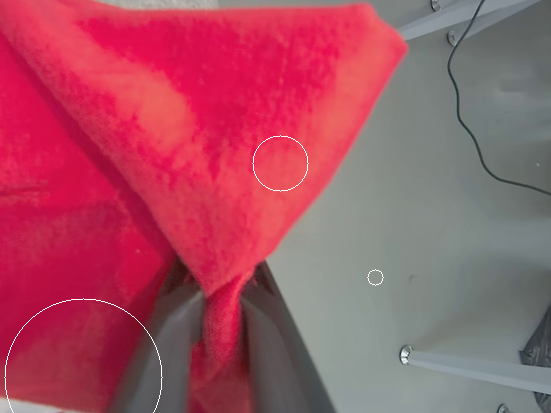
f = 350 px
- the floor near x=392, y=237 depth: 89.1 cm
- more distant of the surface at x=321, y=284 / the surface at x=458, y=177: the surface at x=458, y=177
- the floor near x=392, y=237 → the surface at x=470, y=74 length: 55.3 cm
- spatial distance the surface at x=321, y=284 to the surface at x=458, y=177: 52.2 cm
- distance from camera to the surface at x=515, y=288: 112.3 cm
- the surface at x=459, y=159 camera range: 103.4 cm
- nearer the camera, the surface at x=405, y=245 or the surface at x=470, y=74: the surface at x=405, y=245
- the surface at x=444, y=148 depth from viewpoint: 100.5 cm
